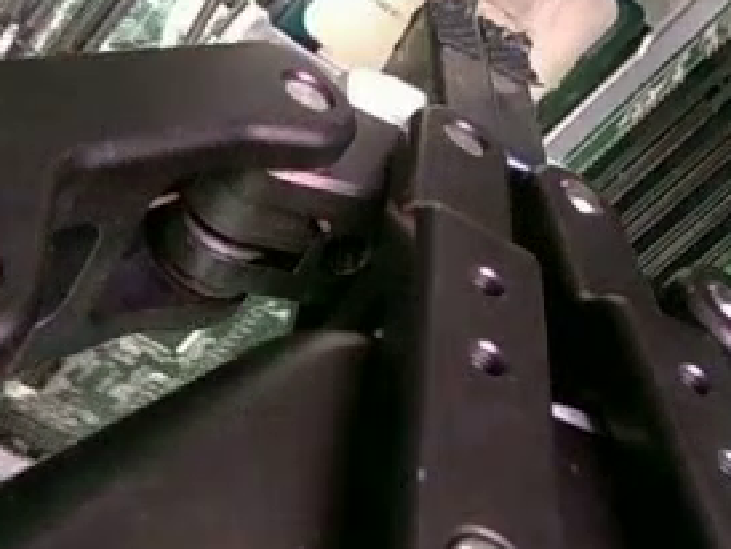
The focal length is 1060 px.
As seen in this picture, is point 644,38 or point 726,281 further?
point 644,38

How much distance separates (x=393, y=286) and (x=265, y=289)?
0.023 meters

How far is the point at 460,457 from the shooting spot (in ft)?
0.237

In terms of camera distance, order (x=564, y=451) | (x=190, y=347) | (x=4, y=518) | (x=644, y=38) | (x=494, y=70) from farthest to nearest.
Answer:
(x=190, y=347) > (x=644, y=38) > (x=494, y=70) > (x=564, y=451) > (x=4, y=518)

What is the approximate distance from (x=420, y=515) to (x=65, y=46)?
14.0 centimetres

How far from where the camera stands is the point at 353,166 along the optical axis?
0.115 m

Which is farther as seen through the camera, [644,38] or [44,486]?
[644,38]

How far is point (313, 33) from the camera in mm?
178

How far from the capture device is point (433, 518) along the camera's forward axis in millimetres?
67

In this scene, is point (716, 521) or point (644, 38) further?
point (644, 38)

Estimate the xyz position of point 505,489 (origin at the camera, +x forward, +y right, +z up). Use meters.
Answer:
(0.072, 0.009, -0.014)

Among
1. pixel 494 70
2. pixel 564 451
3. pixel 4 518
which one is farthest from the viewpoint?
pixel 494 70

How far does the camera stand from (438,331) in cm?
8.3

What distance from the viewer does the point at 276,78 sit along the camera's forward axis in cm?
11.0

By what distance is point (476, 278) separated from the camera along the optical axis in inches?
3.65

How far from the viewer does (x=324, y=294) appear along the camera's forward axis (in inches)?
4.53

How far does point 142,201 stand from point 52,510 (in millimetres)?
41

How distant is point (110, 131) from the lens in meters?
0.090

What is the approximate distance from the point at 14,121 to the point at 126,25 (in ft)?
0.336

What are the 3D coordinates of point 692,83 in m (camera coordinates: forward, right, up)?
(0.193, 0.061, 0.035)

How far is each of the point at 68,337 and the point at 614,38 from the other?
12.2cm

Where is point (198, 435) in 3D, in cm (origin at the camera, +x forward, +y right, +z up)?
(7.3, -1.1, -1.1)
